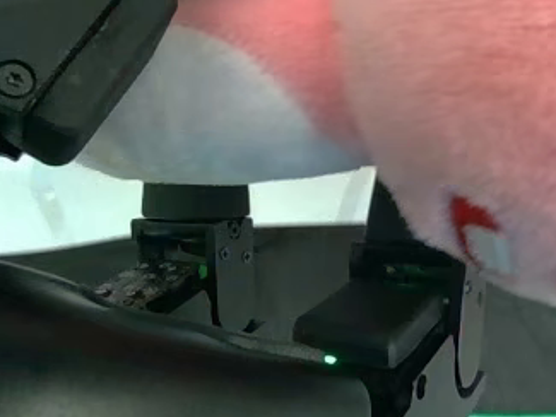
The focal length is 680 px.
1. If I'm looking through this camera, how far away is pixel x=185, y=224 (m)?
Looks like 0.137 m.
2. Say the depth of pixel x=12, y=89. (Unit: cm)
That's 7.3 cm.
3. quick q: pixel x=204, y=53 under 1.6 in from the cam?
no
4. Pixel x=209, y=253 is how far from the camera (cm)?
It's about 13.5 cm away.
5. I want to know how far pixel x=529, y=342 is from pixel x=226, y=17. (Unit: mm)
I get 809 mm.
